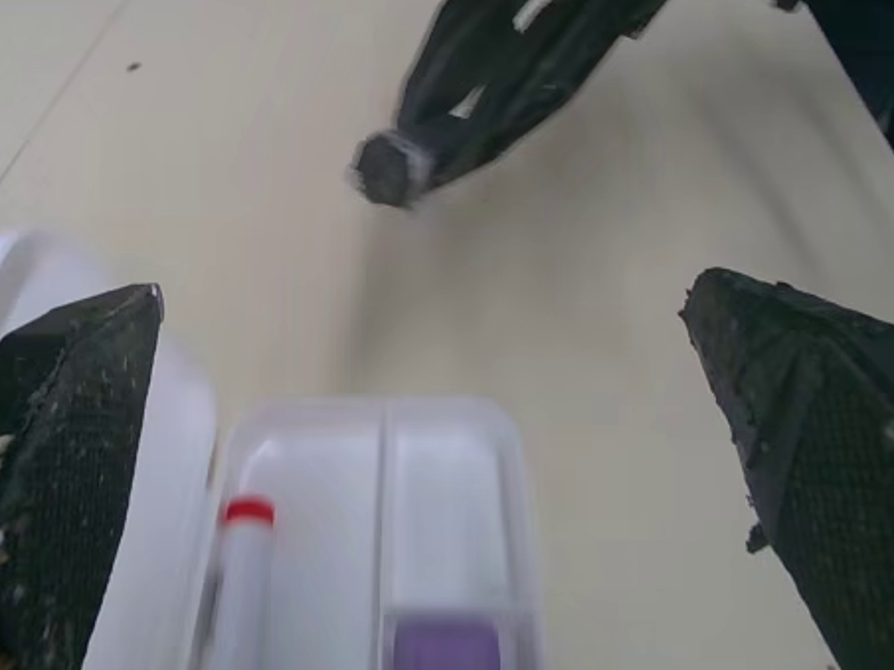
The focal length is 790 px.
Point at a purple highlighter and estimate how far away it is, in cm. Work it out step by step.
Location: (447, 661)
Endpoints: (392, 663), (499, 663)
Span in pixels = 499 - 392 = 107 px
Physical span ≈ 2.6 cm
Depth = focal length * physical span / span in pixels = 790 * 2.6 / 107 = 19.2 cm
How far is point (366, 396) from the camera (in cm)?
26.5
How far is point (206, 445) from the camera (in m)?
0.244
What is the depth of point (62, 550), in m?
0.068
